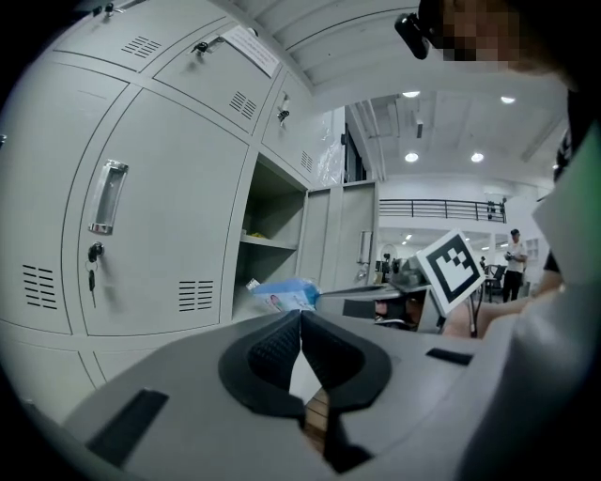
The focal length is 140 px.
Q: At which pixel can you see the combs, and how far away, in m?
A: I don't see the combs anywhere in the frame.
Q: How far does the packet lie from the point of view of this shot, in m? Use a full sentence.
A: From the look of it, the packet is 0.185 metres from the camera.
